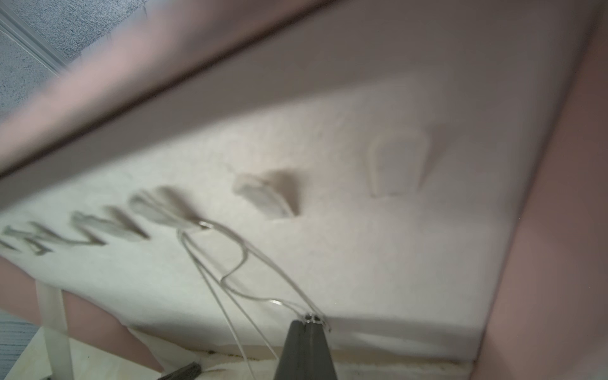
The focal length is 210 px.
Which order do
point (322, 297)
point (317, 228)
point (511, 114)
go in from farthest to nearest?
point (322, 297) > point (317, 228) > point (511, 114)

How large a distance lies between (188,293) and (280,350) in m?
0.060

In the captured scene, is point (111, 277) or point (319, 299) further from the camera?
point (111, 277)

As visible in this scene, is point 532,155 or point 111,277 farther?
point 111,277

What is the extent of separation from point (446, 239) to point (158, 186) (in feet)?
0.265

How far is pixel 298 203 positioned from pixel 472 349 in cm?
9.3

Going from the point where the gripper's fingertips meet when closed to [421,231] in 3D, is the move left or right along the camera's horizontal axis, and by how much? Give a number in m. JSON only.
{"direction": "right", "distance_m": 0.033}

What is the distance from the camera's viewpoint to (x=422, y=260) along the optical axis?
2.53 inches

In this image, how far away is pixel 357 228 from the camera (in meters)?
0.062

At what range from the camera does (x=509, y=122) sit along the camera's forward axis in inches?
1.63

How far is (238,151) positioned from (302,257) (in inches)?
1.58

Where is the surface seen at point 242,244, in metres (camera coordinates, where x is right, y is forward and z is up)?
(-0.021, 0.075, -0.015)

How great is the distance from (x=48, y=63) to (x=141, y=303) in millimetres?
670

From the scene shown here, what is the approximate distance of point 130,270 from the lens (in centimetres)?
9.8

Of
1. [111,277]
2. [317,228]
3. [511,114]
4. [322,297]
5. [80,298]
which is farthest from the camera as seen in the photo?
[80,298]

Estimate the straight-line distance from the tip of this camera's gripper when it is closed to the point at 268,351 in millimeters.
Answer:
49

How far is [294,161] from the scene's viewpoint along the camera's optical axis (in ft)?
0.167

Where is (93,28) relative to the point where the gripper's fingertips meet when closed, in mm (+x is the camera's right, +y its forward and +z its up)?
(-404, 318, 363)

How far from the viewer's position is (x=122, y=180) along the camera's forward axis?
0.193 ft

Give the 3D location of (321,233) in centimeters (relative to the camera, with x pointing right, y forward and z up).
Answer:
(0.6, 6.5, -1.0)

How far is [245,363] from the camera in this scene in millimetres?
135

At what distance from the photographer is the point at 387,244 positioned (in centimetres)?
6.3

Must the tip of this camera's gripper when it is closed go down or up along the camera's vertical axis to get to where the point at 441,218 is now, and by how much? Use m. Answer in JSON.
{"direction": "up", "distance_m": 0.046}

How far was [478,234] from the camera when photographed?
56 millimetres

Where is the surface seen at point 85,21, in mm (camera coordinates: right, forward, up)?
(-412, 406, 319)

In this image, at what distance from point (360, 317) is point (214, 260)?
0.206 ft

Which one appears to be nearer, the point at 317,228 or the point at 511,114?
the point at 511,114
